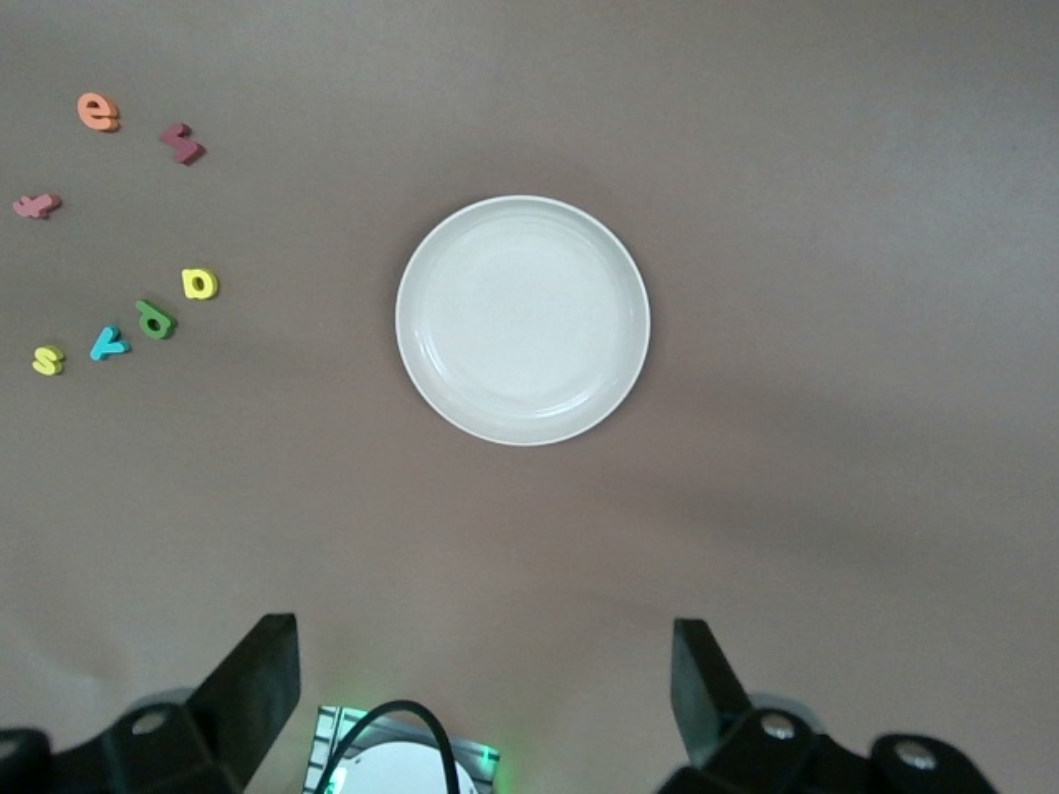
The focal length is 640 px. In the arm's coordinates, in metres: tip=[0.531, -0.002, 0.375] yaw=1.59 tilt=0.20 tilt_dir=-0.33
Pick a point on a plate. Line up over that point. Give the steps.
Plate: pixel (523, 313)
Spot straight below the gripper: (546, 334)
Error right in the image ≈ -0.018 m
Error up in the image ≈ 0.017 m
Image right, in the arm's axes = (cos(yaw), sin(yaw)) = (cos(1.59), sin(1.59)) = (-0.019, 1.000)
Image up, in the arm's axes = (-sin(yaw), cos(yaw)) = (-1.000, -0.019)
Move = error right * image right + error up * image up = -0.018 * (-0.019, 1.000) + 0.017 * (-1.000, -0.019) = (-0.017, -0.018) m
Goal = tip + move = (0.531, -0.002) + (-0.017, -0.018) = (0.514, -0.020) m
Distance to move = sqrt((-0.017)^2 + (-0.018)^2) = 0.025 m
Already lined up (within 0.02 m)? 0.025 >= 0.02, so no
